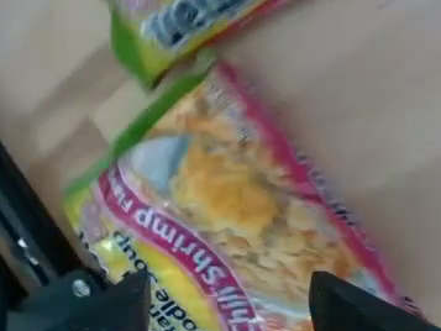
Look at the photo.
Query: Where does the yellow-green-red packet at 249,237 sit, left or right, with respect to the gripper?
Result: right
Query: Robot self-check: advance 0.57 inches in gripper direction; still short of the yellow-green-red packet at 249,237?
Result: yes
